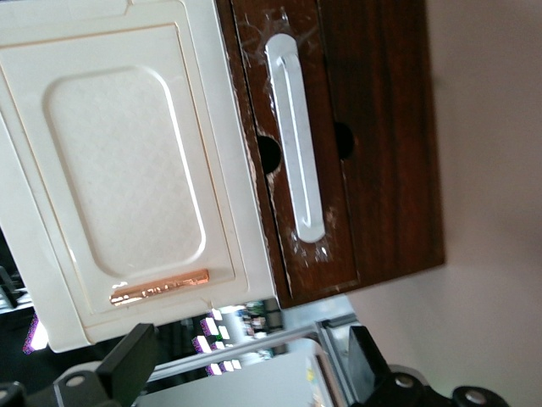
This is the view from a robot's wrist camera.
(1) Could you tell me whether the long white bar handle at pixel (295,140) would fit into a gap 2 inches wide? Return a boolean.
Solution: true
(2) How far is the long white bar handle at pixel (295,140) from where the picture was taken?
Solution: 12.7 inches
(3) how long is the long white bar handle at pixel (295,140)
Solution: 8.3 inches
